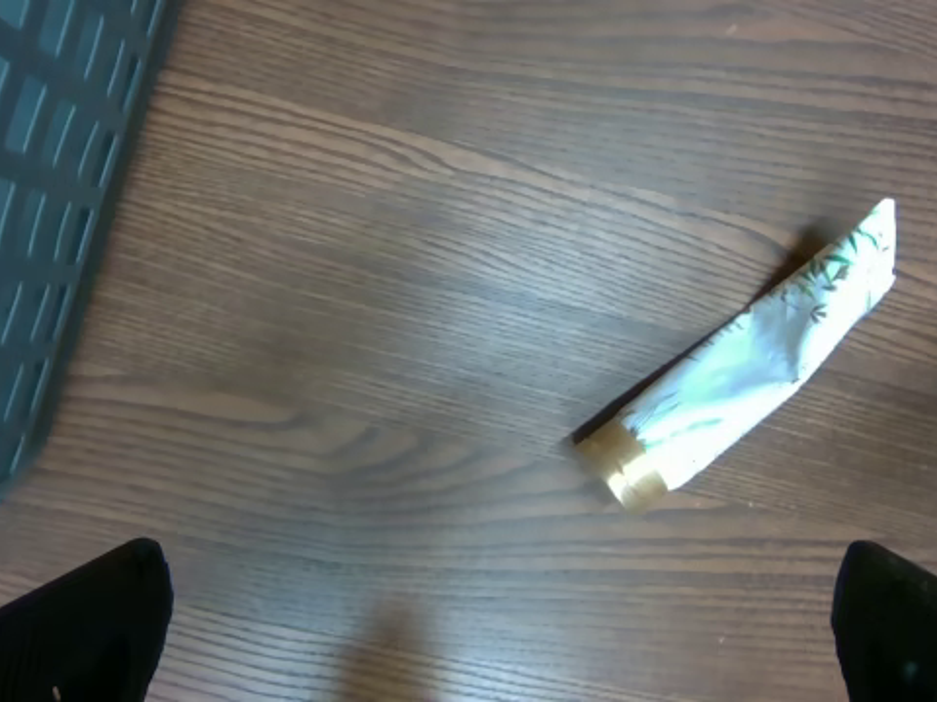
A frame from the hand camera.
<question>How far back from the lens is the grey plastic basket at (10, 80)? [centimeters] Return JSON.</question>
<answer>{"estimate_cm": 20.2}</answer>
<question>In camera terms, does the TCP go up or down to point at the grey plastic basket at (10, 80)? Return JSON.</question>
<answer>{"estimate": "up"}</answer>
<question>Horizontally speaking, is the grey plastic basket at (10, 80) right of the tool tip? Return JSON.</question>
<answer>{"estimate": false}</answer>
